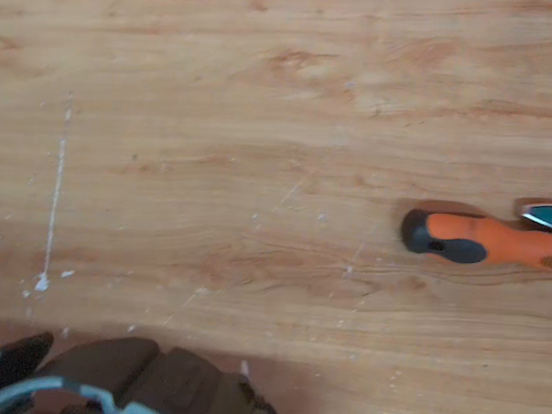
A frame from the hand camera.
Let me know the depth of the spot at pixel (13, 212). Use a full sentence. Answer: In camera coordinates, the spot at pixel (13, 212) has a depth of 364 mm.
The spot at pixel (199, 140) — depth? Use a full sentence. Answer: The photo places the spot at pixel (199, 140) at a depth of 387 mm.
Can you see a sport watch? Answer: no
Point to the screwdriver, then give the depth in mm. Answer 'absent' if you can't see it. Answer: (494, 243), 315 mm
